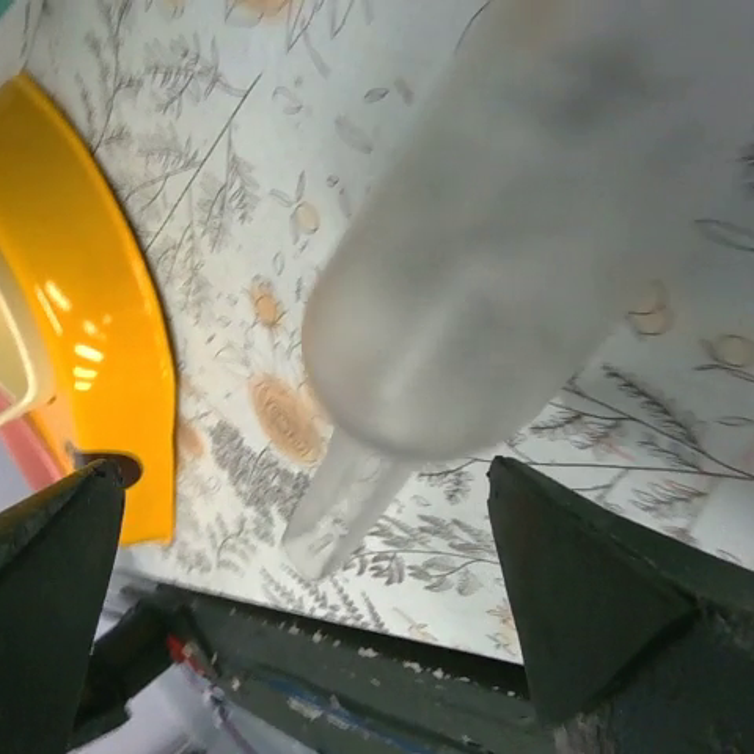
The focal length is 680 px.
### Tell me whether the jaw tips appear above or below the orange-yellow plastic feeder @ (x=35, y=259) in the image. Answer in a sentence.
In the image, the jaw tips are below the orange-yellow plastic feeder @ (x=35, y=259).

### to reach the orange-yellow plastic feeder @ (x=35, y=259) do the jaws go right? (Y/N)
N.

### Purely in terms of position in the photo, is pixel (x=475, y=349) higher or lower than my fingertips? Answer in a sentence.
In the photo, pixel (x=475, y=349) appears higher than the fingertips.

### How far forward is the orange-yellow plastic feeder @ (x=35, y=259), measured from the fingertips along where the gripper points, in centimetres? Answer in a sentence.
The axial distance from the jaws to the orange-yellow plastic feeder @ (x=35, y=259) is 14 cm.

